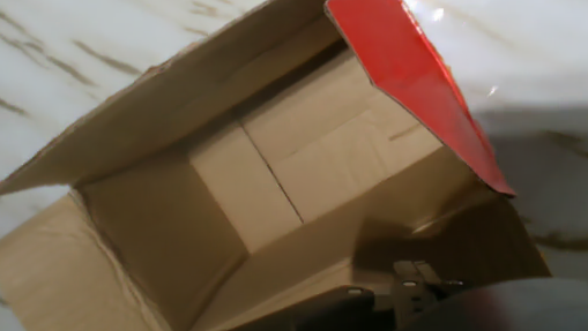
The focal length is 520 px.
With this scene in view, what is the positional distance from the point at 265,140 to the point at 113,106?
0.20 m

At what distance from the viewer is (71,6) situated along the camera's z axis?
1.481 feet

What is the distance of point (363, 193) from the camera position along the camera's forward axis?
425mm

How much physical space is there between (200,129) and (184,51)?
221 millimetres

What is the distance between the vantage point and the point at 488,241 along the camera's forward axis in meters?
0.26

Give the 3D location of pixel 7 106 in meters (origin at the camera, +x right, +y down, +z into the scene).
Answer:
(-0.259, -0.054, 0.491)

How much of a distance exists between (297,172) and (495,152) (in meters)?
0.16

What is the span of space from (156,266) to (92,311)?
47mm

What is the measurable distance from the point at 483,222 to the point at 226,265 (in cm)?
22.7

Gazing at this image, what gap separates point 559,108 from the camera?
1.241 feet

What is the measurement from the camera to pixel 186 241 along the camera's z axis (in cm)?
39.5

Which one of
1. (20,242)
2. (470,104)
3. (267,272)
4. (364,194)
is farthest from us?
(364,194)

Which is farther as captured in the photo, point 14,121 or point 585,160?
point 14,121

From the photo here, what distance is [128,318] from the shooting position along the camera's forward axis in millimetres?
328

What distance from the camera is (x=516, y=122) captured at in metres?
0.39

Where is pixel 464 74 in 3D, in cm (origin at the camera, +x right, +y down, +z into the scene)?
(13.0, -6.9, 38.8)

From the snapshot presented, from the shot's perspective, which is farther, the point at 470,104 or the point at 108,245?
the point at 470,104

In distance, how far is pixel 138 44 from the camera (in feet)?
1.46

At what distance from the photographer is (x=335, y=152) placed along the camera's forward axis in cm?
42.3

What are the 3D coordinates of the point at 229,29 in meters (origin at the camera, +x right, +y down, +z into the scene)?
(-0.027, -0.057, 0.221)

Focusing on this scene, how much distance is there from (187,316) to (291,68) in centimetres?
19.0

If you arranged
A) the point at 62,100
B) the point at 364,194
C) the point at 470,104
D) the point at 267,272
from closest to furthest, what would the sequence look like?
the point at 267,272 → the point at 470,104 → the point at 364,194 → the point at 62,100

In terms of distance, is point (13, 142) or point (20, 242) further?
point (13, 142)
